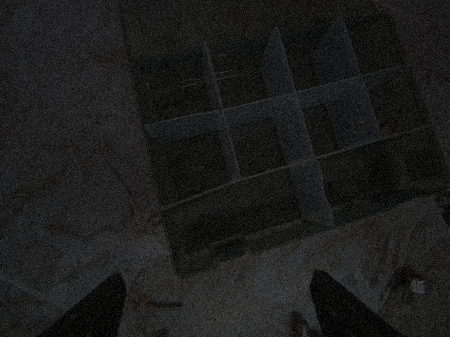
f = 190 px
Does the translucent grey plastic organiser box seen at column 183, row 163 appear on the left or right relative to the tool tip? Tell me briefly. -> Left, I think.
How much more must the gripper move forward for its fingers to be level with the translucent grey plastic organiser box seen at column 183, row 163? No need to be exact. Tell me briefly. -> 148 millimetres more.
